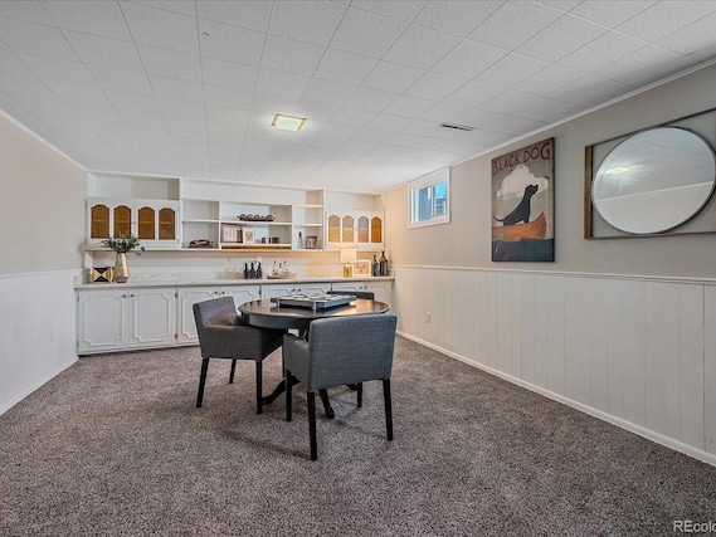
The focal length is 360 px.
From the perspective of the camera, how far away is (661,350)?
7.61 ft

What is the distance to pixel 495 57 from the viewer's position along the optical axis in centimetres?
205

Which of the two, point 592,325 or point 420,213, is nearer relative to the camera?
point 592,325

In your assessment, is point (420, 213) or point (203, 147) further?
point (420, 213)

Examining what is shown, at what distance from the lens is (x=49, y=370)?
341 cm

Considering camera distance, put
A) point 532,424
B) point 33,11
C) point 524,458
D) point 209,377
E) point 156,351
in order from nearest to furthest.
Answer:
point 33,11
point 524,458
point 532,424
point 209,377
point 156,351

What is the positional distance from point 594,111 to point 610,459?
2.35 metres

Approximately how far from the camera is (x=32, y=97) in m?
2.47

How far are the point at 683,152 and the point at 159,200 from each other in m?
5.23

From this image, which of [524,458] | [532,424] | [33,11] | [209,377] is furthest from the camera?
[209,377]

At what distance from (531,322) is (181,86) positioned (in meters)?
3.27

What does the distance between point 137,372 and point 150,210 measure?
2185mm

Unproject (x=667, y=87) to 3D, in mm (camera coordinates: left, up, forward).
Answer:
(-1919, 1125, 2293)

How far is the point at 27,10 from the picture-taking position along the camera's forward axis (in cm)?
161

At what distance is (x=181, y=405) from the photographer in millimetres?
2787

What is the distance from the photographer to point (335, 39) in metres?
1.87

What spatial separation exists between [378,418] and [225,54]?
2471 mm

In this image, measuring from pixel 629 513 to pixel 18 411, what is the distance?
152 inches

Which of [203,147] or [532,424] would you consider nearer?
[532,424]

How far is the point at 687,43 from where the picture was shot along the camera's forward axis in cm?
192

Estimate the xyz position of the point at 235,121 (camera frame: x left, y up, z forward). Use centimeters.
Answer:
(99, 119, 293)

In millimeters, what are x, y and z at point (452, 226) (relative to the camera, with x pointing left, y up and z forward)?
(-1112, 491, 4323)

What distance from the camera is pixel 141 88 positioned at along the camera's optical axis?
236cm
